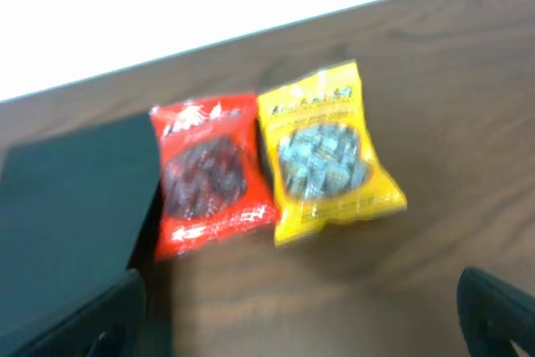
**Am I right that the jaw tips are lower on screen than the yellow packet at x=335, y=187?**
yes

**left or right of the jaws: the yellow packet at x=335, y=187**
right

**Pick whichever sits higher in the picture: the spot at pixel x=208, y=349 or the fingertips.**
the fingertips

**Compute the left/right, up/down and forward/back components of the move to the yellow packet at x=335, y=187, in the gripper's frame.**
right 3.3 centimeters; down 5.3 centimeters; forward 17.8 centimeters

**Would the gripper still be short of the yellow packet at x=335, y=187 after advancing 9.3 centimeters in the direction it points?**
yes

